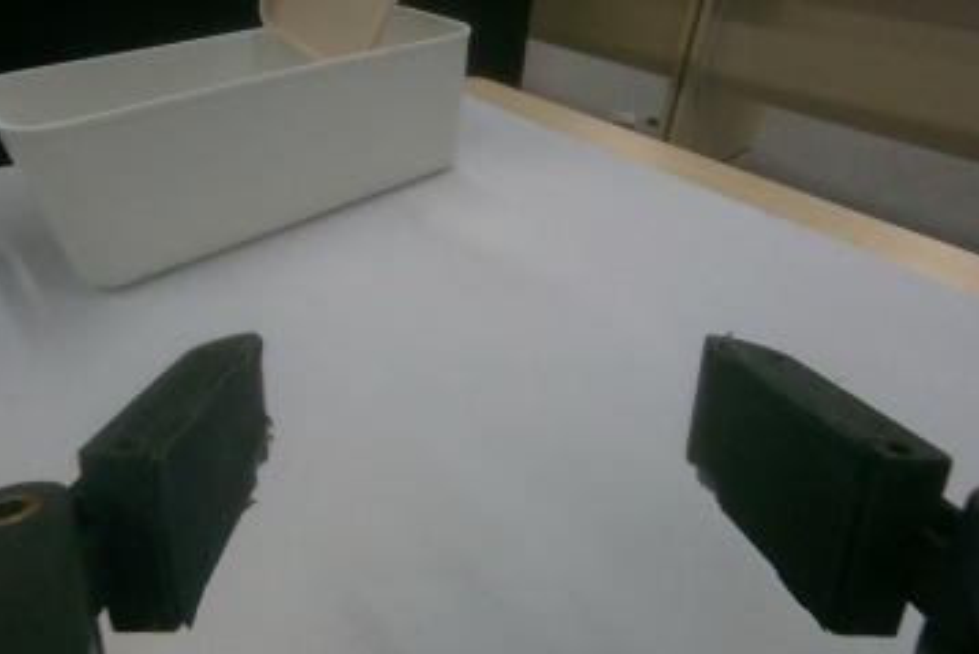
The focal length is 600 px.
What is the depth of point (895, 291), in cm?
31.3
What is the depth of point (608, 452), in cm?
23.6
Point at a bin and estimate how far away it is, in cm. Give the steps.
Pixel: (231, 151)
Opposite edges: (29, 189), (466, 66)
Size in the image = √((466 - 29)² + (189 - 66)²) = 454 px
Physical size ≈ 25.7 cm
Distance = focal length × physical size / size in the image = 600 × 25.7 / 454 = 34.0 cm
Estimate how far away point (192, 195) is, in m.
0.313
